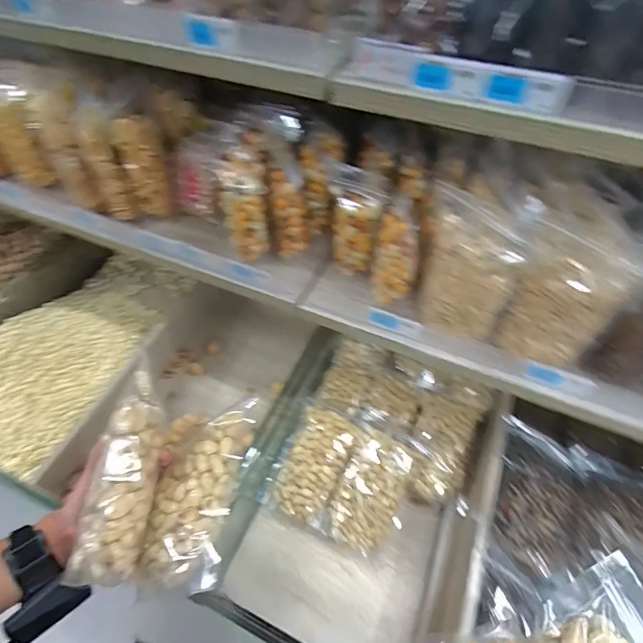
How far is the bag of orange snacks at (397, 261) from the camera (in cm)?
59.5
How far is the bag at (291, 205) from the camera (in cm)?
66.8
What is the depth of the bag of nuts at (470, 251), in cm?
54.4
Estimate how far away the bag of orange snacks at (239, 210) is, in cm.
66.6
